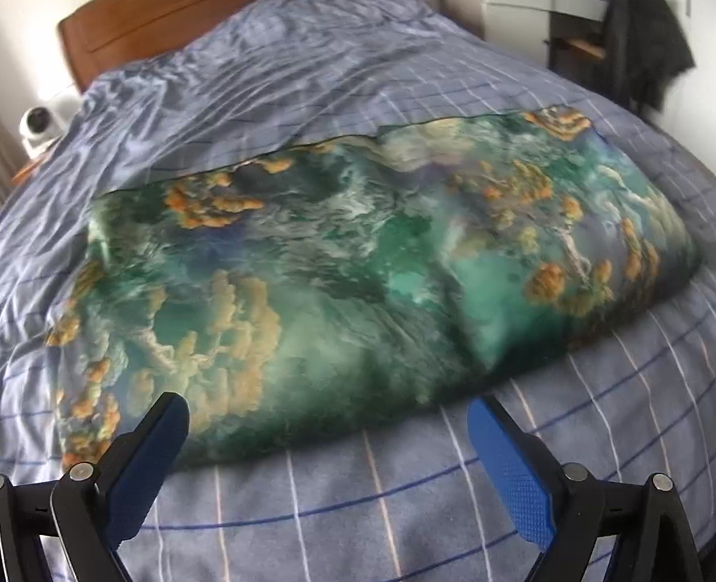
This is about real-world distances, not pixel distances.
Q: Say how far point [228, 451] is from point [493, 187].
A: 9.8 inches.
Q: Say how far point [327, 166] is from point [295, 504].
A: 10.0 inches.
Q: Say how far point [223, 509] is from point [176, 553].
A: 1.9 inches.
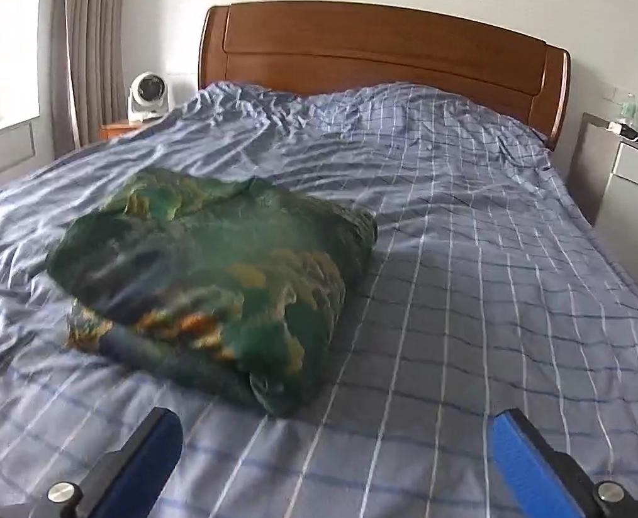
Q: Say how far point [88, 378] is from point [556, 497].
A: 14.5 inches.
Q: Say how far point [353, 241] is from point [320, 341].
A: 5.9 inches.
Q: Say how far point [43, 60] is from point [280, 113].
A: 62.3 inches.
